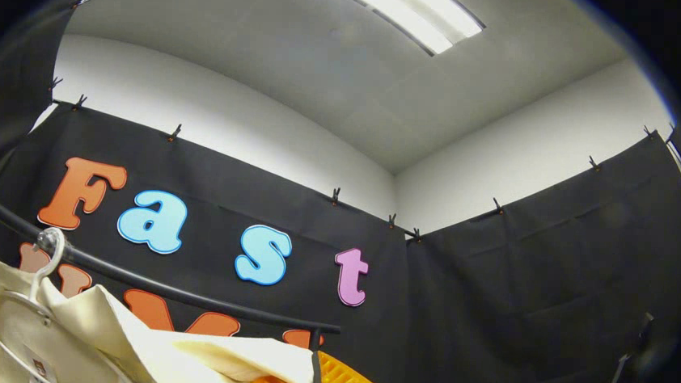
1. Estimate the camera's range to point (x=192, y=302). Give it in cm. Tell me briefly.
The camera is separated from point (x=192, y=302) by 24.6 centimeters.
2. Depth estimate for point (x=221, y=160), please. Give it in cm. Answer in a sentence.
From the viewpoint of this photo, point (x=221, y=160) is 99.5 centimeters away.
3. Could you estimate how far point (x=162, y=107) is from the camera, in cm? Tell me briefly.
The camera depth at point (x=162, y=107) is 142.4 centimeters.
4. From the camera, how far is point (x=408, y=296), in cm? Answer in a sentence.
As far as I can tell, point (x=408, y=296) is 117.1 centimeters from the camera.
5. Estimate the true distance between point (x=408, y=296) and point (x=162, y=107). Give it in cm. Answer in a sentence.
The direct distance between point (x=408, y=296) and point (x=162, y=107) works out to 206.6 centimeters.
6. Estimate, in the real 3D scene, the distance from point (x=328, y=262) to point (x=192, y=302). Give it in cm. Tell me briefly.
As the crow flies, point (x=328, y=262) to point (x=192, y=302) is 79.2 centimeters.
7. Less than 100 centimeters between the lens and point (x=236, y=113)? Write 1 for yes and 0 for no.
0
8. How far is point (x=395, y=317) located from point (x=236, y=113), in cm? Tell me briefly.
The straight-line distance between point (x=395, y=317) and point (x=236, y=113) is 190.0 centimeters.
